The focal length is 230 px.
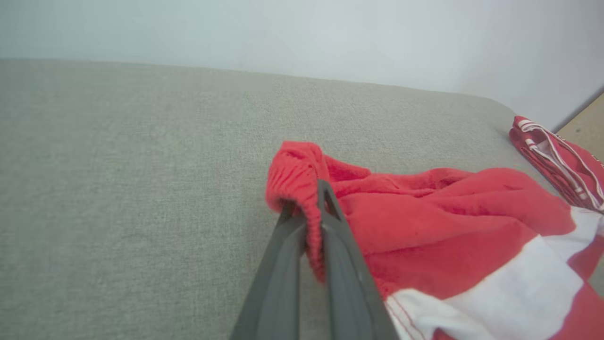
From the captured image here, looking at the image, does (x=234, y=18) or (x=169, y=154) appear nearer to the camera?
(x=169, y=154)

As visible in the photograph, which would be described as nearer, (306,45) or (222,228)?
(222,228)

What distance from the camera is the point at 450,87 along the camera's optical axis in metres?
0.662

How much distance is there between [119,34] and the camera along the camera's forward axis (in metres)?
0.383

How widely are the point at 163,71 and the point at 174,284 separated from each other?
0.262 m

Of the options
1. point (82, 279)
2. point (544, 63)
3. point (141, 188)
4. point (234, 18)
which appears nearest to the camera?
point (82, 279)

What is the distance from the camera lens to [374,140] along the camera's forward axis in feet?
0.879

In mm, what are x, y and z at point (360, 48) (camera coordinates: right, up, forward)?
(132, 301, 514)

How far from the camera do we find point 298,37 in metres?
0.465

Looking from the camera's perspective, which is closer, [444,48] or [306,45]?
[306,45]

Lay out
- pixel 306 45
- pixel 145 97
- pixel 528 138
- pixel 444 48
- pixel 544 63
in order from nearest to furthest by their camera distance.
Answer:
pixel 145 97 → pixel 528 138 → pixel 306 45 → pixel 444 48 → pixel 544 63

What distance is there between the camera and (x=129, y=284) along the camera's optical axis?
5.01 inches

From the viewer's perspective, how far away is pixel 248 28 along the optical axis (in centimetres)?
43.0

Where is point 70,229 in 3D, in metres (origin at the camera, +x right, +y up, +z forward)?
(-0.147, -0.031, 0.136)

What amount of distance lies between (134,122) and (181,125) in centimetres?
4.0

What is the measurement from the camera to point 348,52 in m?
0.515

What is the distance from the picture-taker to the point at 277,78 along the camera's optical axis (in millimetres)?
328

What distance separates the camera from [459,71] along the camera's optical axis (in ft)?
2.068

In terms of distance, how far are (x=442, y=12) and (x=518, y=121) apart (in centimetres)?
32.5

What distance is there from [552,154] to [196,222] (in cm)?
46.4

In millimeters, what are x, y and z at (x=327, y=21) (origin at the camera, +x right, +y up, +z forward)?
(50, 322, 455)

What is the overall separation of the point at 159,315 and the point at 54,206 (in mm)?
104

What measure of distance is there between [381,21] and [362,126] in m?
0.353
